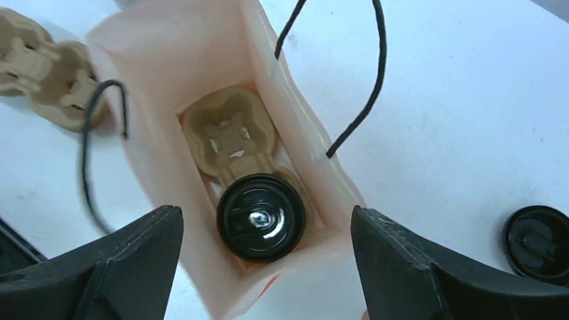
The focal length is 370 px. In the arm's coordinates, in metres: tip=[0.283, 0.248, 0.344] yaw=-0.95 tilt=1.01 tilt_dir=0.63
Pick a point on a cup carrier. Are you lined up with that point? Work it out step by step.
Cup carrier: pixel (229, 134)
Going straight down, the gripper lands at: (266, 199)
Gap right in the image ~ -0.052 m
Gap up in the image ~ 0.087 m
Image right, in the arm's axes = (cos(yaw), sin(yaw)) = (cos(-0.95), sin(-0.95)) = (0.582, -0.813)
Image up, in the arm's axes = (-sin(yaw), cos(yaw)) = (0.813, 0.582)
Move = gap right * image right + gap up * image up = -0.052 * (0.582, -0.813) + 0.087 * (0.813, 0.582) = (0.040, 0.093) m
Goal = tip + move = (0.283, 0.248) + (0.040, 0.093) = (0.323, 0.341) m
Distance to move = sqrt(0.040**2 + 0.093**2) = 0.101 m
Lined up (within 0.02 m)? 0.101 >= 0.02, so no
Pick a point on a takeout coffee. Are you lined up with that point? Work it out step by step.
Takeout coffee: pixel (259, 217)
Going straight down, the gripper lands at: (266, 199)
Gap right in the image ~ -0.006 m
Gap up in the image ~ -0.018 m
Image right, in the arm's axes = (cos(yaw), sin(yaw)) = (cos(-0.95), sin(-0.95)) = (0.582, -0.813)
Image up, in the arm's axes = (-sin(yaw), cos(yaw)) = (0.813, 0.582)
Move = gap right * image right + gap up * image up = -0.006 * (0.582, -0.813) + (-0.018) * (0.813, 0.582) = (-0.018, -0.006) m
Goal = tip + move = (0.283, 0.248) + (-0.018, -0.006) = (0.265, 0.242) m
Distance to move = sqrt((-0.018)**2 + (-0.006)**2) = 0.019 m
Lined up (within 0.02 m)? 0.019 < 0.02, so yes
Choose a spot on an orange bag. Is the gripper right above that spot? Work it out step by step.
Orange bag: pixel (204, 47)
Going straight down, the gripper lands at: (266, 199)
Gap right in the image ~ -0.056 m
Gap up in the image ~ 0.135 m
Image right, in the arm's axes = (cos(yaw), sin(yaw)) = (cos(-0.95), sin(-0.95)) = (0.582, -0.813)
Image up, in the arm's axes = (-sin(yaw), cos(yaw)) = (0.813, 0.582)
Move = gap right * image right + gap up * image up = -0.056 * (0.582, -0.813) + 0.135 * (0.813, 0.582) = (0.077, 0.124) m
Goal = tip + move = (0.283, 0.248) + (0.077, 0.124) = (0.360, 0.372) m
Distance to move = sqrt(0.077**2 + 0.124**2) = 0.146 m
Lined up (within 0.02 m)? 0.146 >= 0.02, so no
